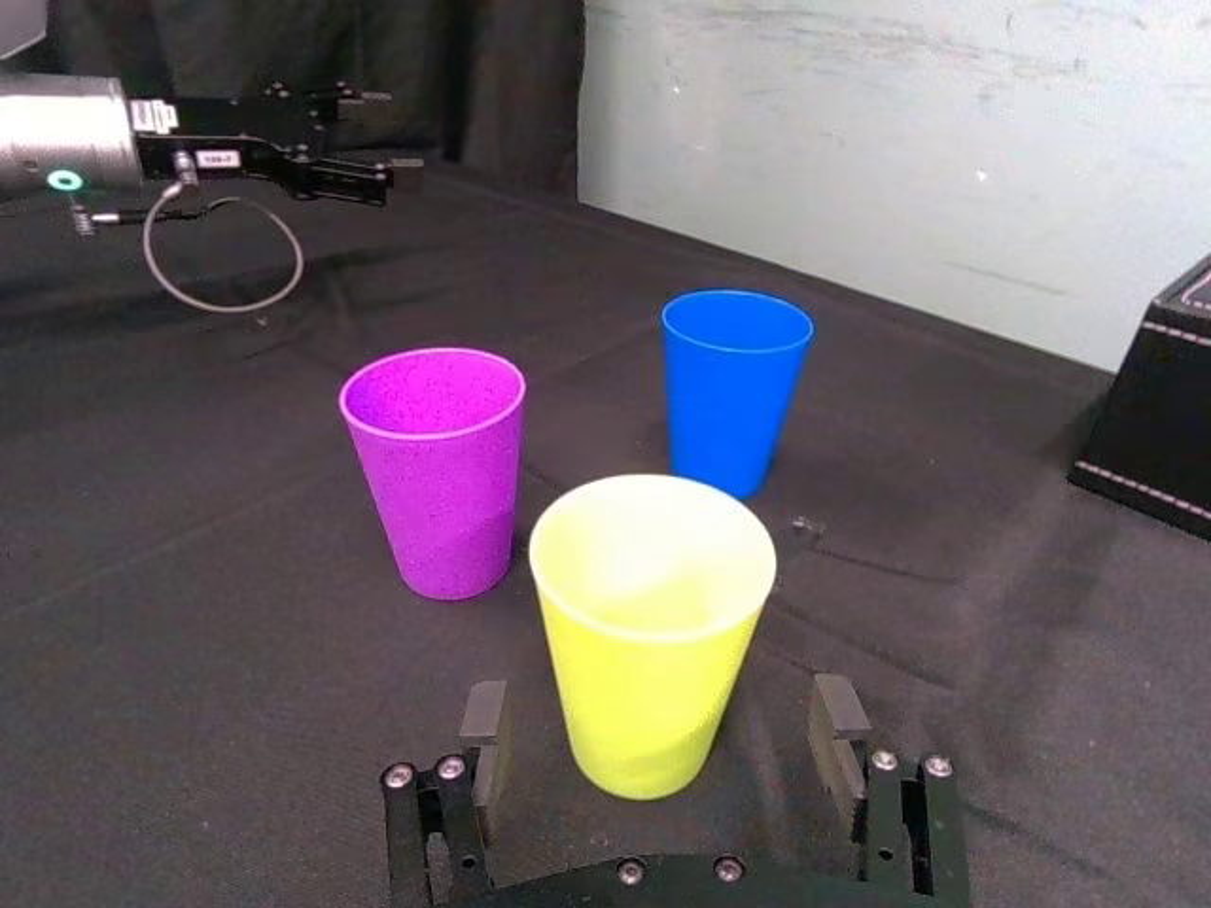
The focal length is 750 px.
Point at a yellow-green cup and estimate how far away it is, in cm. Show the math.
Position in the image: (653, 568)
Edge pixels: (575, 758), (683, 479)
Size in the image = sqrt((683 - 575)**2 + (758 - 479)**2) = 299 px
Actual size ~ 9.1 cm
Distance from the camera = focal length * actual size / size in the image = 750 * 9.1 / 299 = 22.8 cm
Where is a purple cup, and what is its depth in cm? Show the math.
Position in the image: (430, 415)
Edge pixels: (432, 349), (432, 596)
Size in the image = 596 - 349 = 247 px
Actual size ~ 9.4 cm
Distance from the camera = focal length * actual size / size in the image = 750 * 9.4 / 247 = 28.5 cm
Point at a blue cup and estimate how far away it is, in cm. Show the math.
Position in the image: (729, 439)
Edge pixels: (666, 367), (788, 408)
Size in the image = sqrt((788 - 666)**2 + (408 - 367)**2) = 129 px
Actual size ~ 5.5 cm
Distance from the camera = focal length * actual size / size in the image = 750 * 5.5 / 129 = 32.0 cm
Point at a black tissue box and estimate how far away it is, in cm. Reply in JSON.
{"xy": [1145, 458], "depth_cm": 33.6}
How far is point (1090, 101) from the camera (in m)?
0.63
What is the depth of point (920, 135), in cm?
73.7
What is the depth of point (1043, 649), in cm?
27.6
